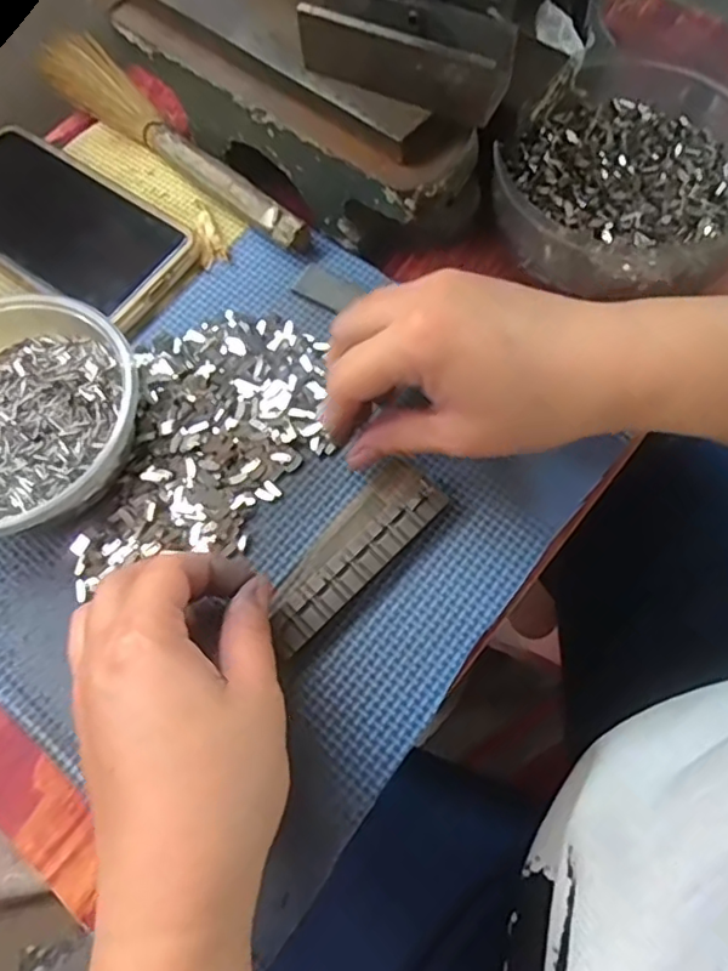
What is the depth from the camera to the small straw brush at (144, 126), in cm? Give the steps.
Edges: (54, 38), (297, 250)
Real size across the view ≈ 18.6 cm
Size in the image = sqrt((297 - 54)^2 + (250 - 38)^2) = 322 px
Focal length ≈ 690 px
Depth = focal length * real size / size in the image = 690 * 18.6 / 322 = 39.9 cm
